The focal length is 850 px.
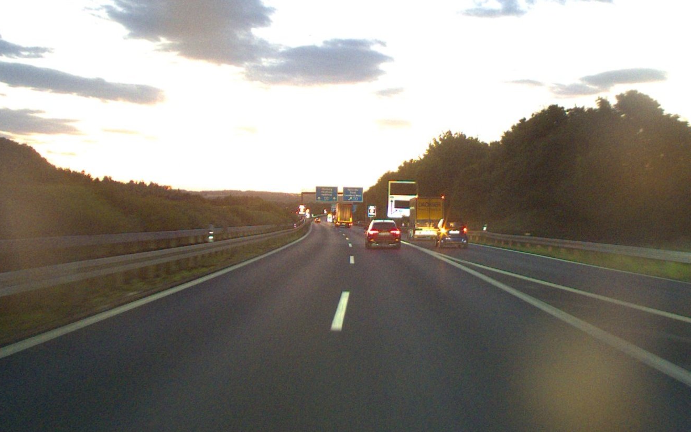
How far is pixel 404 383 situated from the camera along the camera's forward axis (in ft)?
26.4

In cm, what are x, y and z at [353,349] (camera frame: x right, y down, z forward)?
(9, 152, 1011)

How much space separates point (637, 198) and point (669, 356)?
61.8 meters

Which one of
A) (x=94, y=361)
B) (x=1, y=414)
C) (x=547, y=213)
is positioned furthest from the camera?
(x=547, y=213)

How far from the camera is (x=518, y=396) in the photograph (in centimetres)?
736

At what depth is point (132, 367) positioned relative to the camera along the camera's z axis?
894 centimetres

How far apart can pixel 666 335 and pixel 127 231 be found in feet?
38.6

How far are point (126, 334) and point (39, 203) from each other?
5.29 meters

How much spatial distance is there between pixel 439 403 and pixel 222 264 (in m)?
21.5

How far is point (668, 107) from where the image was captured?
3096 inches

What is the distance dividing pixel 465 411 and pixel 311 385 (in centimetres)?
175

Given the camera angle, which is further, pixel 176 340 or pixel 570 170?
pixel 570 170

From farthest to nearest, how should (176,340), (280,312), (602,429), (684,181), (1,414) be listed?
1. (684,181)
2. (280,312)
3. (176,340)
4. (1,414)
5. (602,429)

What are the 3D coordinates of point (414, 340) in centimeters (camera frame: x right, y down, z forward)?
(90, 154, 1094)

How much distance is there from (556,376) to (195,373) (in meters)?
3.60

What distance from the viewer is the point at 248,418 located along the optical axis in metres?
6.58

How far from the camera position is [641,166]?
7774 centimetres

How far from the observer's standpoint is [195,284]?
64.9ft

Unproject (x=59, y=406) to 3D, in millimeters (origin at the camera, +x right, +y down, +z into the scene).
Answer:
(-2351, 1492, 7036)

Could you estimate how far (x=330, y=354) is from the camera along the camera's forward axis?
9766 mm

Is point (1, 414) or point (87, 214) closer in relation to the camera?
point (1, 414)

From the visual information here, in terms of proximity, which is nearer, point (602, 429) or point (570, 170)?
point (602, 429)

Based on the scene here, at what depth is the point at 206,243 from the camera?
29499mm
